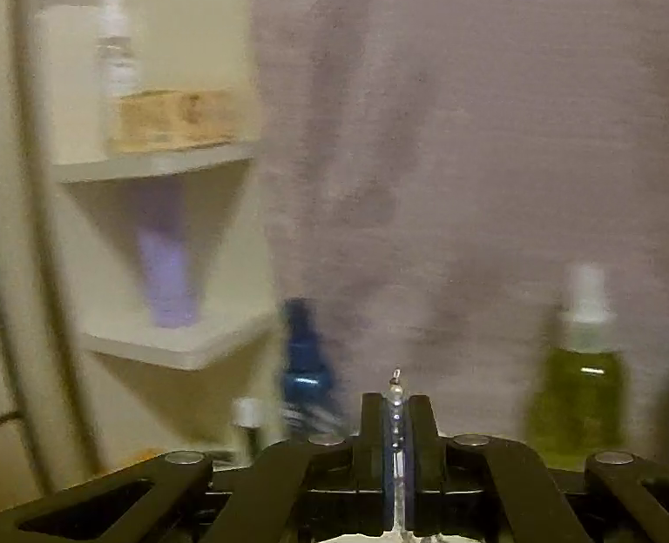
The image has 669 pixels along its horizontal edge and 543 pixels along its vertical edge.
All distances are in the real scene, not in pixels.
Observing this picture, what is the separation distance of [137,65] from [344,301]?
25.4 cm

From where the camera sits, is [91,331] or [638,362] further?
[91,331]

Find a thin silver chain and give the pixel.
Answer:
(395, 411)

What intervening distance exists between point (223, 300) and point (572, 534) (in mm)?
471

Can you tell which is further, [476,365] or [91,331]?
[91,331]

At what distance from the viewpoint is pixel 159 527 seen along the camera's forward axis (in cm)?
7.2

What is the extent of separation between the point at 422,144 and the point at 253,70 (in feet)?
0.472

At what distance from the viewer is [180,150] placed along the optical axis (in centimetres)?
41.9

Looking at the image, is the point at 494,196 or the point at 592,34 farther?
the point at 494,196

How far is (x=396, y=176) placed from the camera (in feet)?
1.337

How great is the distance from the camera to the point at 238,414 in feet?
1.607

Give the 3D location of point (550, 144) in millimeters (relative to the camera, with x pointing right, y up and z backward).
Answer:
(122, 72, -351)

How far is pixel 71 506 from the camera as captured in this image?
0.074 meters

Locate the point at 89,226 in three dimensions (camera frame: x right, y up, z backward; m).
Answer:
(-0.195, 0.034, -0.492)

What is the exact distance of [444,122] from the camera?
0.381 meters

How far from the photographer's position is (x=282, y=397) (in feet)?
1.440

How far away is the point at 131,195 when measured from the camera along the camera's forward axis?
0.468 metres

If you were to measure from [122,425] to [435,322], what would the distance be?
283 millimetres
